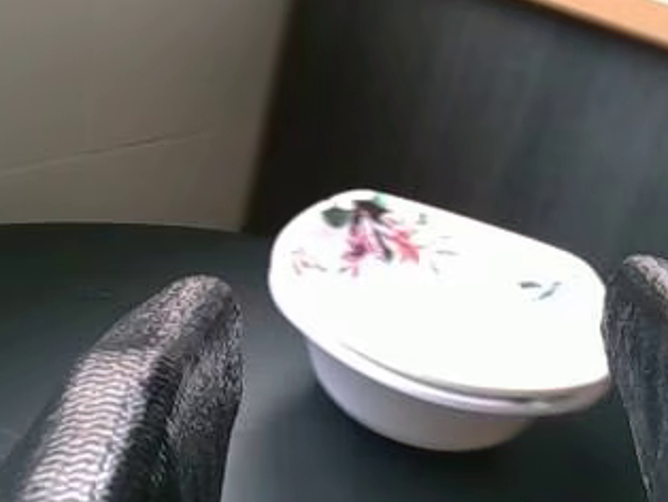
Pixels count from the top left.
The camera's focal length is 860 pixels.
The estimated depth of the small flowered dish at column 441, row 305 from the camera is 0.392 m.
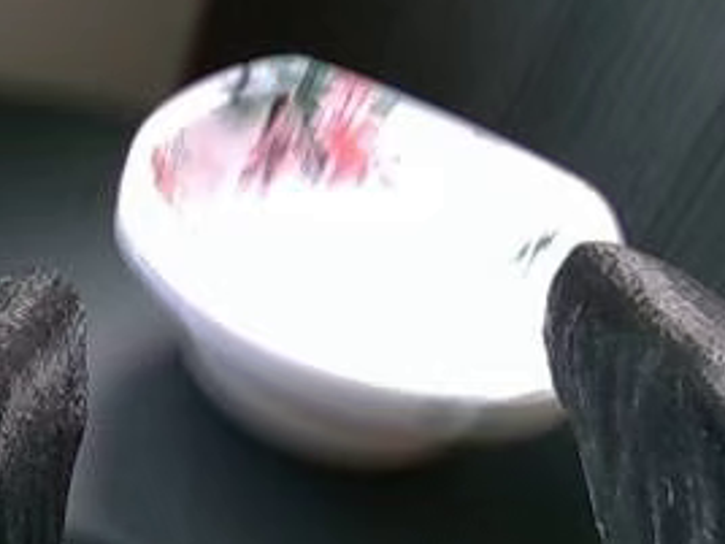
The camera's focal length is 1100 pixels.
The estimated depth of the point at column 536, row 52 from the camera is 0.466 m.
